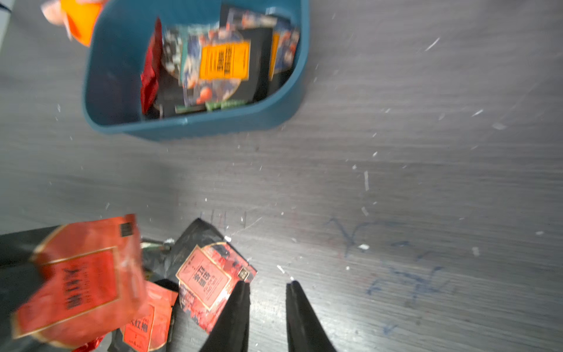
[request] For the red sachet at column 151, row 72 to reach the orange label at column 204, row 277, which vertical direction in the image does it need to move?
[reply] down
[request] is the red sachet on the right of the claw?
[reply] nope
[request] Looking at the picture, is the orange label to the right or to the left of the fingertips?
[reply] left
